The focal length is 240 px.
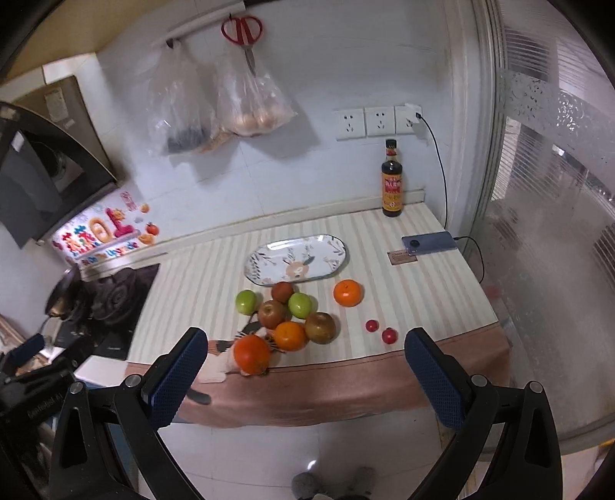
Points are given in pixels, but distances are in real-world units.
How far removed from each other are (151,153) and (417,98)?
703mm

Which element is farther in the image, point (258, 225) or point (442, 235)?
point (258, 225)

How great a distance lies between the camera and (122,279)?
0.721 metres

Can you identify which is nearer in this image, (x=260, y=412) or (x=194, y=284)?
(x=260, y=412)

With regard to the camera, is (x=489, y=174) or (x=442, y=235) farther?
(x=442, y=235)

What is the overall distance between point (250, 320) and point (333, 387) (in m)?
0.256

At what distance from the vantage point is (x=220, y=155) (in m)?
0.598

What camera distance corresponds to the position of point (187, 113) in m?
0.416

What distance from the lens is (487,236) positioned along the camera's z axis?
0.552 meters

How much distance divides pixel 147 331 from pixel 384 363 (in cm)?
64.4

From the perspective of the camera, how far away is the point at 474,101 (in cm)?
37.4

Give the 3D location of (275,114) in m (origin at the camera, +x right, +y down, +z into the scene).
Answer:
(-0.067, -0.327, 0.453)

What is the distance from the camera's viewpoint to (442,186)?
2.279 feet

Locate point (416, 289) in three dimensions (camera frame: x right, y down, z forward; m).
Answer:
(0.259, 0.066, 0.515)

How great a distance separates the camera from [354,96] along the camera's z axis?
49.7cm

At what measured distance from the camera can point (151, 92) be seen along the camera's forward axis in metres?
0.348

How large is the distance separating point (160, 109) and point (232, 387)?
0.637 meters
